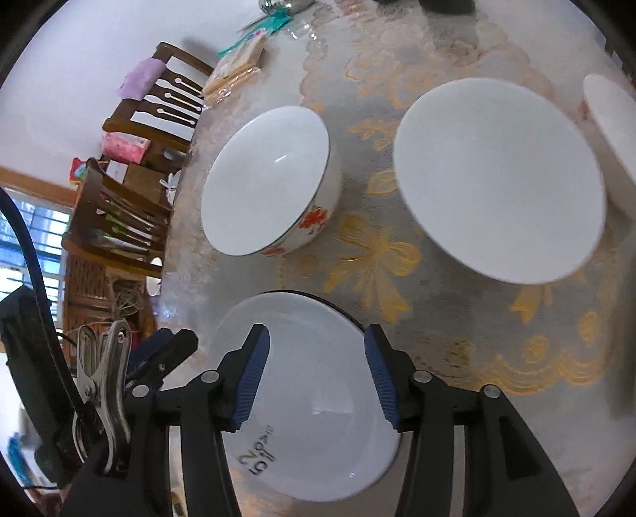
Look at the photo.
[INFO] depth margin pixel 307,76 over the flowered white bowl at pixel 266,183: 1.6 inches
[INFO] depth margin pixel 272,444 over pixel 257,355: 3.1 inches
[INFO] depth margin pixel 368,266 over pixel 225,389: 4.3 inches
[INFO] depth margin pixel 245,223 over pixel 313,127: 1.9 inches
